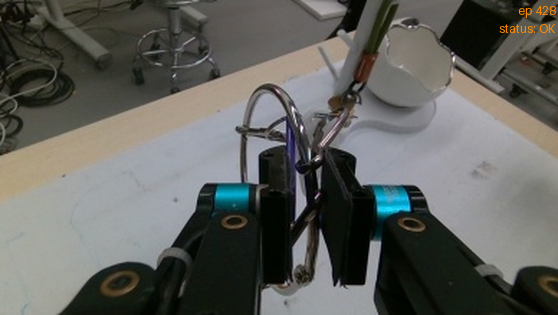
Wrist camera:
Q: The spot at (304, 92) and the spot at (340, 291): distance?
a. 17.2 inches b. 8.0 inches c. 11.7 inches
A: c.
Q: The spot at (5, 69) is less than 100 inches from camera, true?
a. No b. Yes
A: b.
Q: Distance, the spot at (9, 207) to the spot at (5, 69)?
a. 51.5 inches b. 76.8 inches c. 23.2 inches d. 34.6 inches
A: a.
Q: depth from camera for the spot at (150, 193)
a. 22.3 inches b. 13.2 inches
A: b.
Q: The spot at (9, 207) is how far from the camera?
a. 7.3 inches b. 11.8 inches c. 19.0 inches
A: b.
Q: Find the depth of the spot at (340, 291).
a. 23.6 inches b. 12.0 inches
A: b.
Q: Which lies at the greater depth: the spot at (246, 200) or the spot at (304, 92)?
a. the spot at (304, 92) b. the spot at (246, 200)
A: a.
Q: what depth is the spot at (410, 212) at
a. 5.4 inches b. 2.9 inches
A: b.
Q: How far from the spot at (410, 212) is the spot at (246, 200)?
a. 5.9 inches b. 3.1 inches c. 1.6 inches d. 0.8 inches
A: c.
